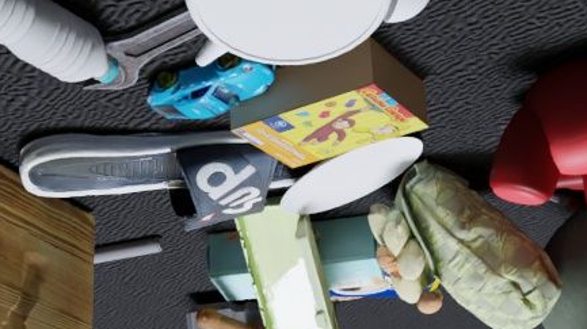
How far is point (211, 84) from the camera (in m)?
0.93
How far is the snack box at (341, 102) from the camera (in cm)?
96.8
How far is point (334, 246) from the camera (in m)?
1.24
